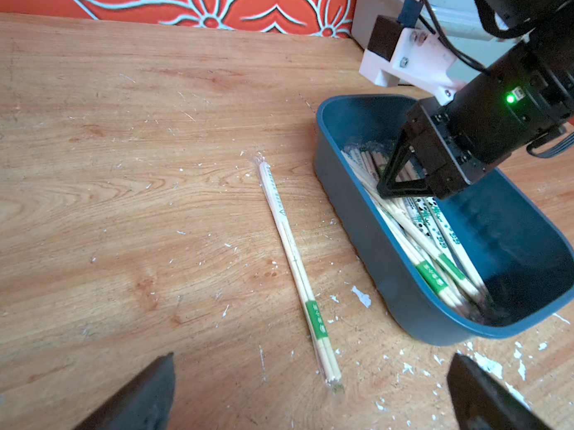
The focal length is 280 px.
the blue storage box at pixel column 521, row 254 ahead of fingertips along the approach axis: 15.7 centimetres
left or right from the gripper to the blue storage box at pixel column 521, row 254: right
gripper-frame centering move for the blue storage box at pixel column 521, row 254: right: 20.4 centimetres / down: 6.5 centimetres
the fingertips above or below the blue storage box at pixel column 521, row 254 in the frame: below
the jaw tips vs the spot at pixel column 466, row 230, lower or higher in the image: lower
